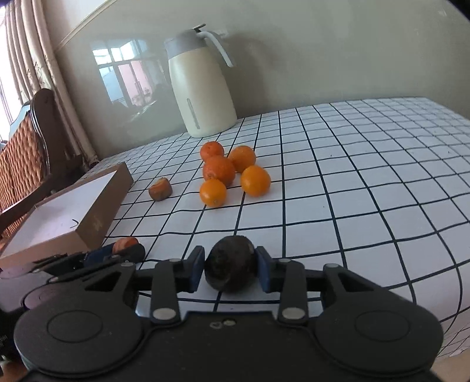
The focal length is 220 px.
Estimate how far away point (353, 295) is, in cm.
6.1
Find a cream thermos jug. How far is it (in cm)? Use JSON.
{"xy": [204, 101], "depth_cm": 46.4}
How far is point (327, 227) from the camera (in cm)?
17.8
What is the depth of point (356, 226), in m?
0.168
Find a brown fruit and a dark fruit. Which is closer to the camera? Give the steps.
Brown fruit: at (160, 190), depth ≈ 30.5 cm
Dark fruit: at (231, 264), depth ≈ 12.5 cm
Depths: 12.5 < 30.5
Answer: dark fruit
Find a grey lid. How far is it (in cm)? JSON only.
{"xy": [186, 41], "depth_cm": 39.4}
